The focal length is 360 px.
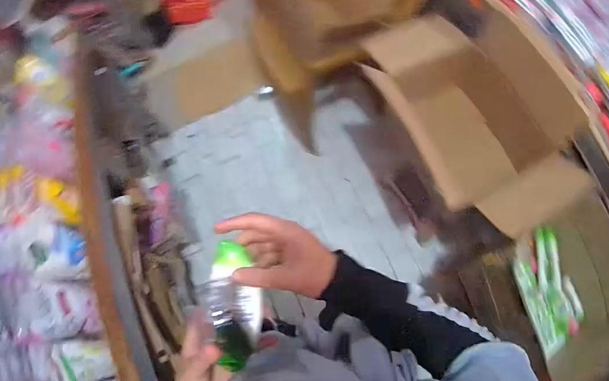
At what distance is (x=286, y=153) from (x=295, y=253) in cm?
120.6

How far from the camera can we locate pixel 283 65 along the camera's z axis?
3.731 ft

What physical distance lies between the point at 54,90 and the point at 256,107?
98.3cm

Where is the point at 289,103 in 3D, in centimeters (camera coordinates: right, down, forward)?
(-5.4, -31.3, 125.2)

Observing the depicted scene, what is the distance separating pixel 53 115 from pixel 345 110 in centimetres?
111.3

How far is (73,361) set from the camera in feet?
1.62

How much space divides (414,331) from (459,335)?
0.176 ft

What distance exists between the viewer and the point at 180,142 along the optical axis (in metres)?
1.59

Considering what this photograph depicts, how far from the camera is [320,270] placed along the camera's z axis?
0.33 metres

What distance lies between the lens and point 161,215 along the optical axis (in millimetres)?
1123

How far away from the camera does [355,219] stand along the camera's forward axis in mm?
1386

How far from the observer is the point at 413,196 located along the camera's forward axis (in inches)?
50.96

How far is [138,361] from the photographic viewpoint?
24.18 inches

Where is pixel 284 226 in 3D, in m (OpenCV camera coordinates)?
(-0.020, 0.036, 0.352)

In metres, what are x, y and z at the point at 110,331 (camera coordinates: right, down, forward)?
(-0.388, 0.290, 0.597)

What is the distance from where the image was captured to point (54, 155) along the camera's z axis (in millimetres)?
671
